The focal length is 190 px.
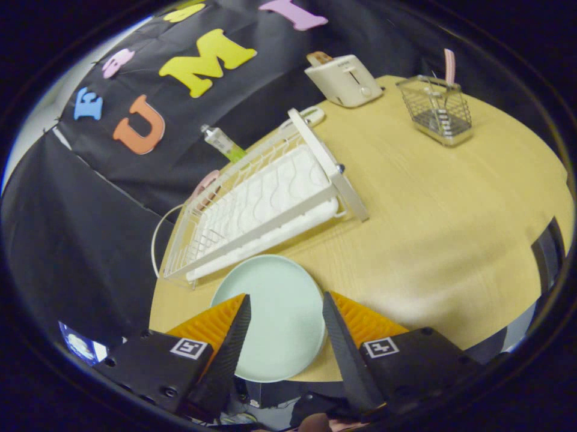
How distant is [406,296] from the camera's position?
13.5 centimetres

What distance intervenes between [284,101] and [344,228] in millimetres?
671

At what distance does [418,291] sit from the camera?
5.16 inches

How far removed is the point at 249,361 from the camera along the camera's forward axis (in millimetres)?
170

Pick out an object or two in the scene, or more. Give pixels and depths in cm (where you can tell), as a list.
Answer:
- wire basket (436, 111)
- cream toaster (347, 79)
- pink-handled spoon (449, 66)
- pale mint-green plate (281, 318): 19.5 cm
- white wire dish rack (260, 204)

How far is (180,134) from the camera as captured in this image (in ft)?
2.21

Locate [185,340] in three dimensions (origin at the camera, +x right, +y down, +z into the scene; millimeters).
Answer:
(-48, 65, 60)

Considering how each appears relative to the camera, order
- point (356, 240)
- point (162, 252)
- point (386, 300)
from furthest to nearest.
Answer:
point (162, 252), point (356, 240), point (386, 300)

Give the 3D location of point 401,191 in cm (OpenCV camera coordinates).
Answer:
(13.6, -3.5, 20.3)

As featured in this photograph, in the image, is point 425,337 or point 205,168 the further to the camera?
point 205,168

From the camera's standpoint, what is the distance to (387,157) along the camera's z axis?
0.25 meters

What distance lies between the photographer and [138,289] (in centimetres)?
65.0

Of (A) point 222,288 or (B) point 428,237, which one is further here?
(A) point 222,288

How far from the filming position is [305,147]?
39.2 cm

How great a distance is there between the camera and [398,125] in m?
0.28

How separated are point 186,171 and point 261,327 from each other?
867 millimetres

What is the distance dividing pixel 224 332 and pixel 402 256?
0.17m

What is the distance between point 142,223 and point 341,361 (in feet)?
3.54
